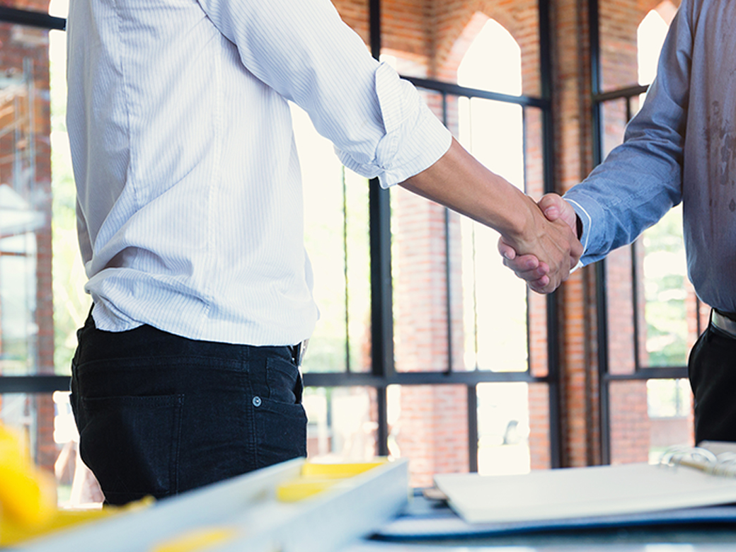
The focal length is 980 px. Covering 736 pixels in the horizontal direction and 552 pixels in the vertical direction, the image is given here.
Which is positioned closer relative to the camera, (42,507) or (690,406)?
(42,507)

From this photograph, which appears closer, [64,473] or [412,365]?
[64,473]

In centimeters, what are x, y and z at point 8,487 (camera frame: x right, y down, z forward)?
(-14, 8, 40)

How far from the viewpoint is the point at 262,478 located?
54 centimetres

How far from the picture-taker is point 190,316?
124 centimetres

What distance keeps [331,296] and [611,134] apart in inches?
92.6

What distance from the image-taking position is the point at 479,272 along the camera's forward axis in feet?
22.4

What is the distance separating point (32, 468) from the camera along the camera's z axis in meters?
0.42

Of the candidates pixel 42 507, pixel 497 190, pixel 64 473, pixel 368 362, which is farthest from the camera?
pixel 368 362

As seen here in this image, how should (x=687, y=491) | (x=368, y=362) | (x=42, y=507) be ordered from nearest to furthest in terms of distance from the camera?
(x=42, y=507)
(x=687, y=491)
(x=368, y=362)

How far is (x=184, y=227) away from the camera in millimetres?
1265

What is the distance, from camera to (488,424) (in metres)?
6.69

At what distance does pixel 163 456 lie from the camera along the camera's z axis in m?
1.21

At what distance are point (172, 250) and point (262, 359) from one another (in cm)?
18

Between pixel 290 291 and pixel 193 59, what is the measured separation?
337 mm

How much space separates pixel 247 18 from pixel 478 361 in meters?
5.54

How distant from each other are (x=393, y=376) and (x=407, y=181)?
4.83 metres

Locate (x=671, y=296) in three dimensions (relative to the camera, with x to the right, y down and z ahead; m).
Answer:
(2.08, 0.14, 6.66)

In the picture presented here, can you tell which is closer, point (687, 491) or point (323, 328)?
point (687, 491)

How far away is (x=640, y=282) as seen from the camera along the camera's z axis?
6809 mm

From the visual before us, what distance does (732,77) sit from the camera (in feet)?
5.04

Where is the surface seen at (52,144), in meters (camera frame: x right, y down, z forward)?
(-1.68, -0.70, 5.30)

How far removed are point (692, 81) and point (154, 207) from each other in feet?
3.05
